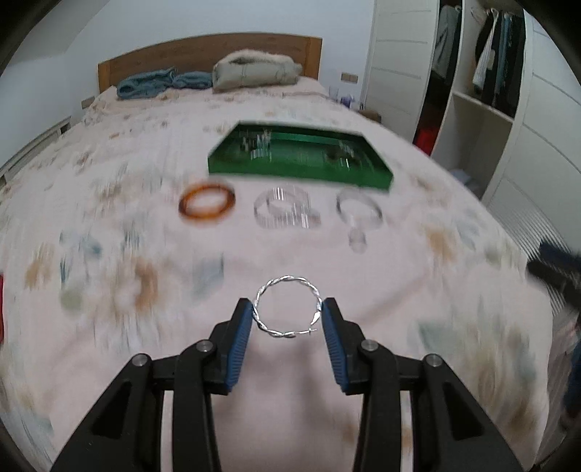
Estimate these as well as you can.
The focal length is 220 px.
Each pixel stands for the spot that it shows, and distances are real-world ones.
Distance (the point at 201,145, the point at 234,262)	338 millimetres
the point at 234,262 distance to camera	212 millimetres
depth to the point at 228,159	314 millimetres
